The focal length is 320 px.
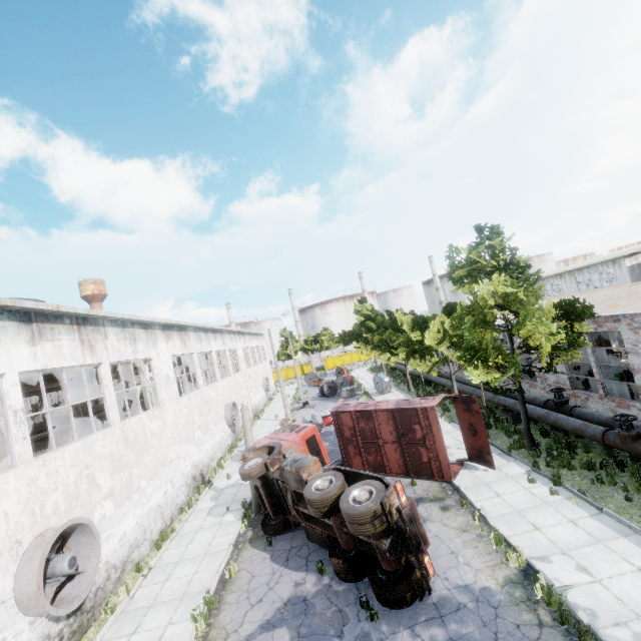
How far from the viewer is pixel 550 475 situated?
38.1ft

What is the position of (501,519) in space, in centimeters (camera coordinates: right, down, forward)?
(573, 630, 1016)

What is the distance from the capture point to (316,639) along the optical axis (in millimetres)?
7594

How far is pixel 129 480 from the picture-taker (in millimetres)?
13008

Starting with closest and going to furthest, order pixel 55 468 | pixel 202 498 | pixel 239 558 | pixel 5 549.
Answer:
pixel 5 549 < pixel 55 468 < pixel 239 558 < pixel 202 498

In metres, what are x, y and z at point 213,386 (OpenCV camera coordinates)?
(-8.35, 5.14, 25.09)

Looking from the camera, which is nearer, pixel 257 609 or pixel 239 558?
pixel 257 609

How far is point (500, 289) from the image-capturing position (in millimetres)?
12852

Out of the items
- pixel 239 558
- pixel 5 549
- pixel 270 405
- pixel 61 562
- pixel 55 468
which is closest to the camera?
pixel 5 549

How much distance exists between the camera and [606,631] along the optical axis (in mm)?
6297

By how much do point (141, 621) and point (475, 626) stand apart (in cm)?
930

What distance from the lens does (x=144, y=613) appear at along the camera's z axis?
9797mm

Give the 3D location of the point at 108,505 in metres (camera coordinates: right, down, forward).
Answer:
(-7.66, 6.68, 11.59)

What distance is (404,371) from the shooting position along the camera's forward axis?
38.3m

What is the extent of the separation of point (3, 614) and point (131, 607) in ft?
12.2

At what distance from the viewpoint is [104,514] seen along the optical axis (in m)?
11.3

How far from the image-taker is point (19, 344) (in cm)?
963

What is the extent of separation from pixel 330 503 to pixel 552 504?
7.37 meters

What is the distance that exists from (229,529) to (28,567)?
6.95m

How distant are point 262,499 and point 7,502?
837 cm

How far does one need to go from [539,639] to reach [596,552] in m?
3.15

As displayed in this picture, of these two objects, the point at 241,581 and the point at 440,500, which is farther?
the point at 440,500
